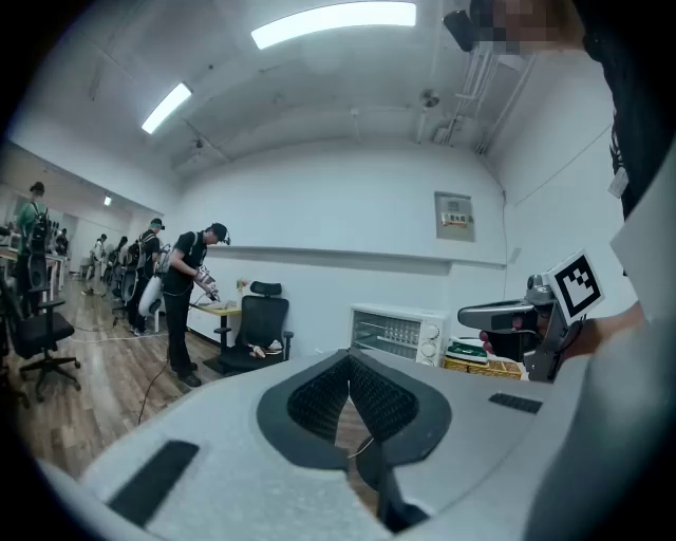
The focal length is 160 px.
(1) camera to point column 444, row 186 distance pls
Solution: 149.0 cm.
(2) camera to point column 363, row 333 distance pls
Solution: 79.4 cm.
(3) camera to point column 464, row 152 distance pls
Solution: 147.8 cm.
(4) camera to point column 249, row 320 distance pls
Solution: 152.8 cm.
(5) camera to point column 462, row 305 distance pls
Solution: 134.0 cm.
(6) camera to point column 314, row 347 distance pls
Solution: 169.5 cm.
